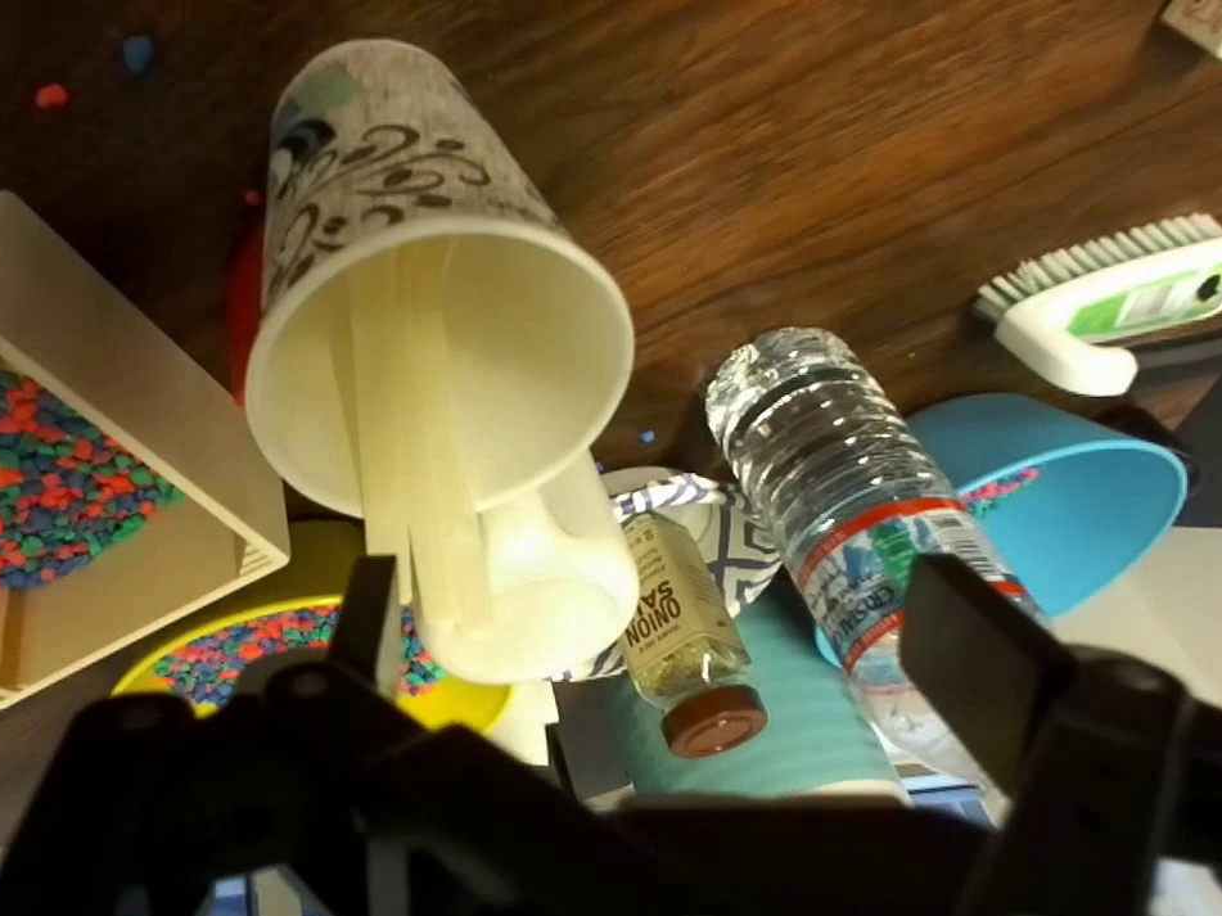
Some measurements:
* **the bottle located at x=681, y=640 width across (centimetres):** 4.9
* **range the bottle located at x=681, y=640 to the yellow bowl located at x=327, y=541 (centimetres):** 15.6
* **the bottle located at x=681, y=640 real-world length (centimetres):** 10.6
